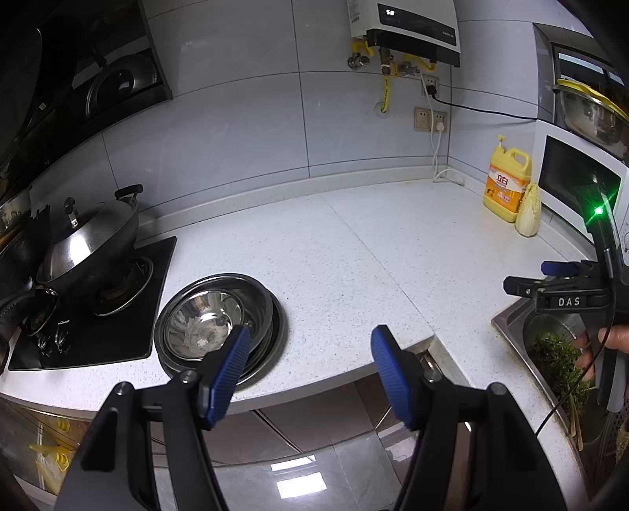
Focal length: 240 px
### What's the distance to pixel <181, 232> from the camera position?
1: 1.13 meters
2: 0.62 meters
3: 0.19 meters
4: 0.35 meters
2

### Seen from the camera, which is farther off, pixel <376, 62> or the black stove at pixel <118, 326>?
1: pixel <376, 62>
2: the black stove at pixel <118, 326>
1

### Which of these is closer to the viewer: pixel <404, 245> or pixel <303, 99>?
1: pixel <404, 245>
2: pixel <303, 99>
1

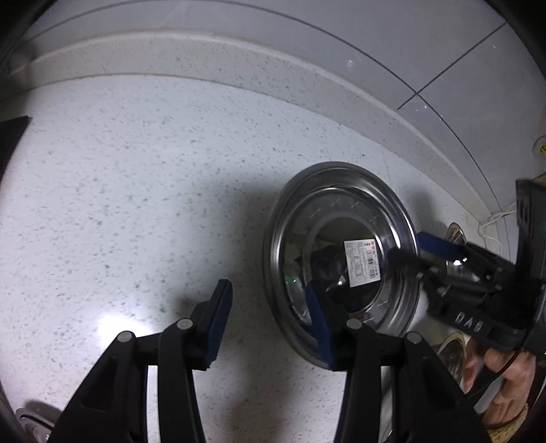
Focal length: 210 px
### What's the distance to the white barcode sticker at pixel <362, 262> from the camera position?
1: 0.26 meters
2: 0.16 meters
2

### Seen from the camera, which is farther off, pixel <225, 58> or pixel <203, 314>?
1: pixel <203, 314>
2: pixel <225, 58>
2

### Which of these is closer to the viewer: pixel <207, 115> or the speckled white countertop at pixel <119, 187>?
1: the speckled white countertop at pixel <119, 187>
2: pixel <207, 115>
1

